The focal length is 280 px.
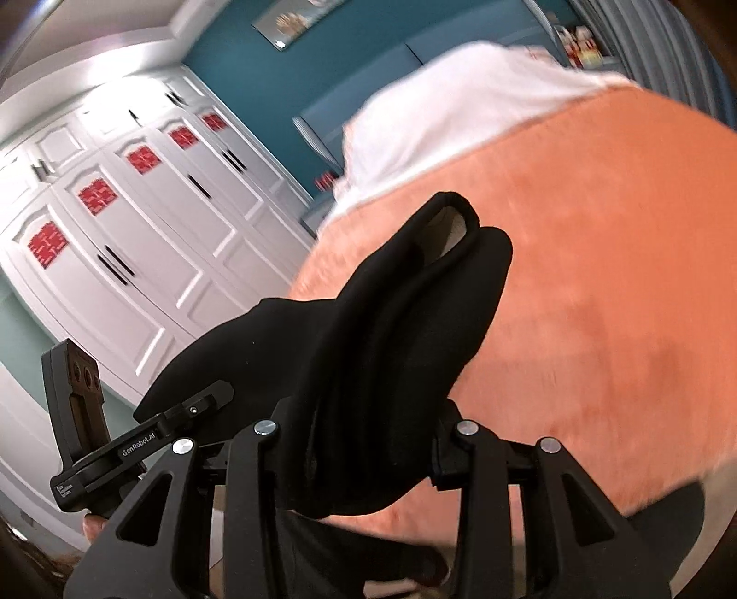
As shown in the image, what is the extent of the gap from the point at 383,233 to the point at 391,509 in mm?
784

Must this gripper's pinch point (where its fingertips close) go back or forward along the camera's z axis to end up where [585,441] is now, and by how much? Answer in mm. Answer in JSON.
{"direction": "forward", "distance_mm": 84}

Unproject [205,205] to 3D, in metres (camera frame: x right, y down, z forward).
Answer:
(-0.976, -0.584, 1.460)

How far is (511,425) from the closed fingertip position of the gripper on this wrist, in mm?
267

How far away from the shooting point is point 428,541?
0.253m

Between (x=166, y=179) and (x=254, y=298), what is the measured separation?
0.935 m

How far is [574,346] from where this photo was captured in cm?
29.8

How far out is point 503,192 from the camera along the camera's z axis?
0.623 m

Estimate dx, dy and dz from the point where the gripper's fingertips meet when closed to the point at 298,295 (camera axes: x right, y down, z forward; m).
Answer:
(-0.246, -0.059, 0.886)

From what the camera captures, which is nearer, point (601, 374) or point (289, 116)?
point (601, 374)

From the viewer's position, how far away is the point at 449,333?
93 millimetres

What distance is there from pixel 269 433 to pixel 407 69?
6.444 feet

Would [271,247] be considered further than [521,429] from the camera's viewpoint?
Yes

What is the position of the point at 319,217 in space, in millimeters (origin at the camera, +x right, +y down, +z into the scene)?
(-354, -637, 2073)

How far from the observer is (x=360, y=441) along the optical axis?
83mm

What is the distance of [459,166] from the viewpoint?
2.931 ft

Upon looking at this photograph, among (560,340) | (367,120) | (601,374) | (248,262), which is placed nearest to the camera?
(601,374)

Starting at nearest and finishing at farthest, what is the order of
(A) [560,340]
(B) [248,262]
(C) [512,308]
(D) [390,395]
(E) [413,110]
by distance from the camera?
1. (D) [390,395]
2. (A) [560,340]
3. (C) [512,308]
4. (E) [413,110]
5. (B) [248,262]

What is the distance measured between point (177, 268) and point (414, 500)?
1.457m

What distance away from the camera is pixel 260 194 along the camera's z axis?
188.0 cm

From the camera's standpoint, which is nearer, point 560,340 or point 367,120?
point 560,340

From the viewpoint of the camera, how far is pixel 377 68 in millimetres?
1361

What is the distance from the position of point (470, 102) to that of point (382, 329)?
1155 millimetres

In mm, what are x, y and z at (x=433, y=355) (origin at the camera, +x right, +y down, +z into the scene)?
(22, 18, 90)

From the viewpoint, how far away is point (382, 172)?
1.199 metres

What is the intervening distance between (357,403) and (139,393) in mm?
1325

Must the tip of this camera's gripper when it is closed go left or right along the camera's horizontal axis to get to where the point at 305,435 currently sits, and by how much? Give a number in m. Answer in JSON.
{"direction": "left", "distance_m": 0.019}
